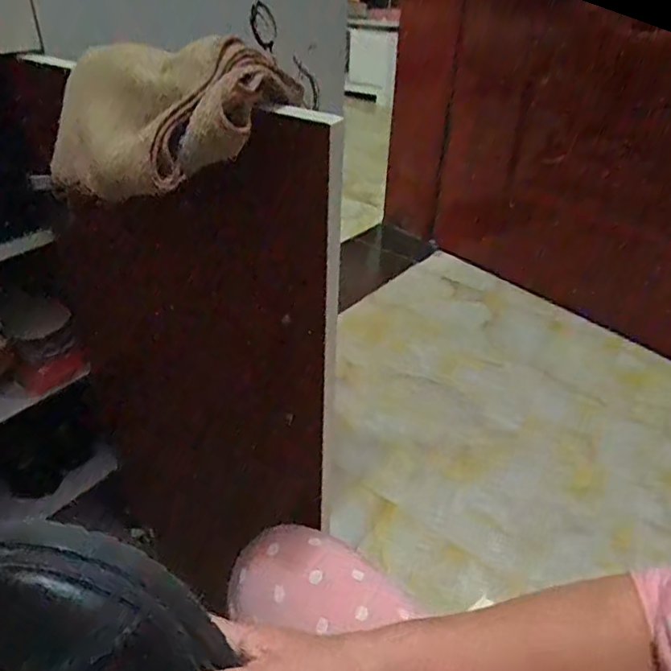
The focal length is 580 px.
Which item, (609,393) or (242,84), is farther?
(609,393)

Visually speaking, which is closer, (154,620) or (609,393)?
(154,620)

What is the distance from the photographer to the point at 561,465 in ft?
4.07

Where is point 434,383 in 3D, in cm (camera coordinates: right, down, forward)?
(25.0, 12.0, 145.5)

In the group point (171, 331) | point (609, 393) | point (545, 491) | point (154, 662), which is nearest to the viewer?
point (154, 662)

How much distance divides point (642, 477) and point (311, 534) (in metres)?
1.03

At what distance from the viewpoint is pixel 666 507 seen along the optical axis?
1.20 meters

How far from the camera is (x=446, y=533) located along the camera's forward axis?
1101 millimetres

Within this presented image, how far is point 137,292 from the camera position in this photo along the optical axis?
0.57 metres

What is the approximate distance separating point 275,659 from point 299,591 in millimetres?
127

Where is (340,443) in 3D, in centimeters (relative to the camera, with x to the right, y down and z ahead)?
(1.2, 23.8, 127.2)

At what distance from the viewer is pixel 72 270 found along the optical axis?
56.3cm

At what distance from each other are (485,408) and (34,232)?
116.7 centimetres

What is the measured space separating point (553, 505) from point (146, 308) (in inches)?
35.54

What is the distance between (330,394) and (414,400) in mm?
219

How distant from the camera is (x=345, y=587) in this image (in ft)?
1.47

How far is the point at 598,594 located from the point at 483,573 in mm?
675

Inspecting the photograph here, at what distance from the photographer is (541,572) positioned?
99.1 centimetres

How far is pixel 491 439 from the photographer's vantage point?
1.28 meters

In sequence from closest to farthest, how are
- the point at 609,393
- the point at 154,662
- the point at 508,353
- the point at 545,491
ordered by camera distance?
the point at 154,662, the point at 545,491, the point at 609,393, the point at 508,353

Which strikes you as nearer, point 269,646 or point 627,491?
point 269,646

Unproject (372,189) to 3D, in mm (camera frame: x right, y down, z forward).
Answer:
(153, -611, 2420)

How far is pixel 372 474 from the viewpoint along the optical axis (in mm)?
1272
